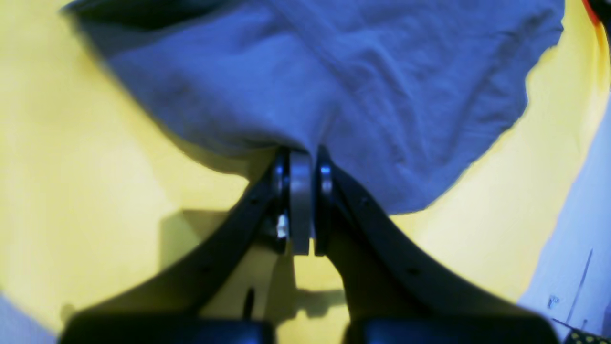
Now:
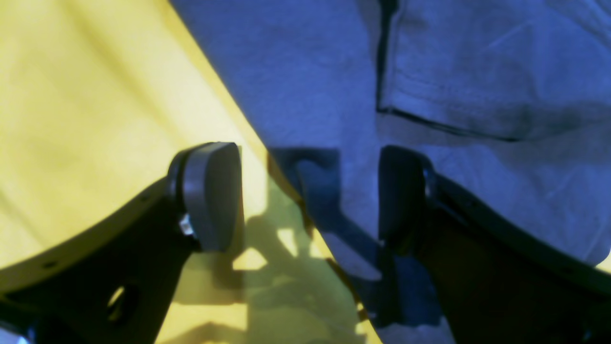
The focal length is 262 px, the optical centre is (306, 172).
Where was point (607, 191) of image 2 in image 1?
[467, 79]
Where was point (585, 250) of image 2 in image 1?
[466, 116]
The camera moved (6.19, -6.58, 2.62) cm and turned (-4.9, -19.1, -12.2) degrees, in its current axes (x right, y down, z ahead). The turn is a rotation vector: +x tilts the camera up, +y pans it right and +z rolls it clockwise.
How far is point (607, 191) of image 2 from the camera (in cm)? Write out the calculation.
In image 1: (467, 79)
Lens distortion: too large to triangulate
Depth by eye ≈ 12.7 cm
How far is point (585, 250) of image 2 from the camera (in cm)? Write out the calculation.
In image 1: (466, 116)
Lens distortion: too large to triangulate
Depth by eye ≈ 13.1 cm
